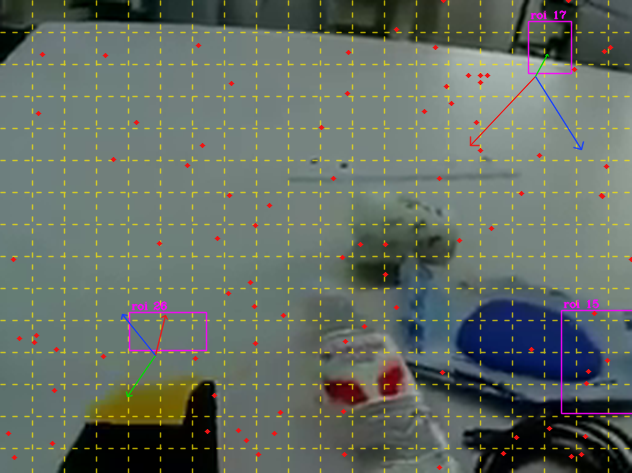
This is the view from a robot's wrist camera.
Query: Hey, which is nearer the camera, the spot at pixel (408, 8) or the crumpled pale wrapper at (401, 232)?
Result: the crumpled pale wrapper at (401, 232)
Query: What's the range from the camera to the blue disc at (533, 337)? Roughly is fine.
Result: ~354 mm
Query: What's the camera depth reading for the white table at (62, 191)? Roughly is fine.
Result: ~465 mm
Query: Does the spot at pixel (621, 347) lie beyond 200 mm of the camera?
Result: yes
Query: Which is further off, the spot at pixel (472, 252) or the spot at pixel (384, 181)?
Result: the spot at pixel (384, 181)
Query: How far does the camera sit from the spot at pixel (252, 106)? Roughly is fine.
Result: ~685 mm
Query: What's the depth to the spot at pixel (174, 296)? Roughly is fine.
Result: ~381 mm
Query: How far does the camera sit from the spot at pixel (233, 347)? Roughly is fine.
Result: ~348 mm
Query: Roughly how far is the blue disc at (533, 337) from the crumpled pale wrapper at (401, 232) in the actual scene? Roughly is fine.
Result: ~128 mm
